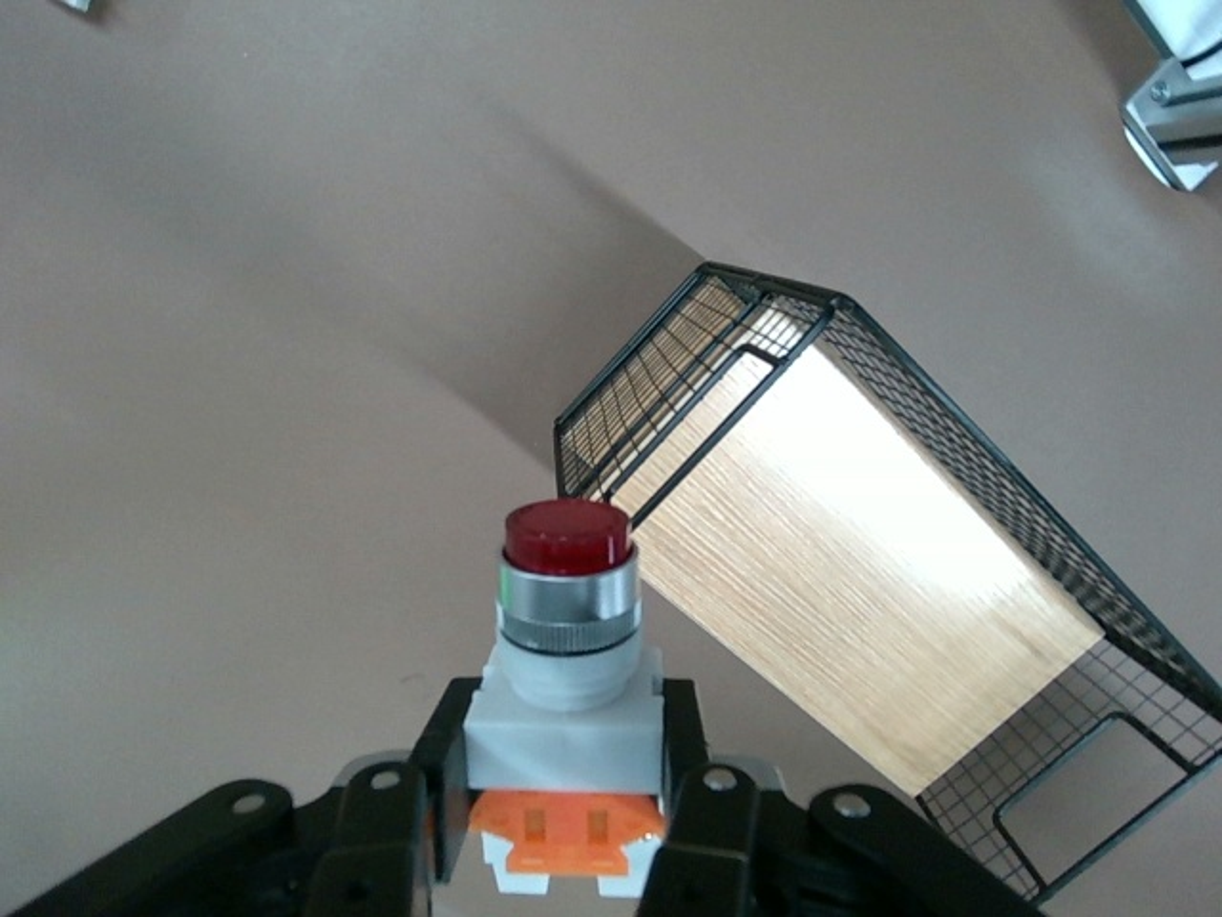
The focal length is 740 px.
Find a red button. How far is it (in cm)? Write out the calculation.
Position in the image: (554, 535)
Edges: (506, 537), (629, 537)
Span in the image = 629 - 506 = 123 px
True span ~ 2.2 cm
Depth = focal length * true span / span in the image = 740 * 2.2 / 123 = 13.2 cm
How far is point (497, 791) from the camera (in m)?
0.14
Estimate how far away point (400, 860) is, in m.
0.09
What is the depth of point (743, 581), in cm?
39.9
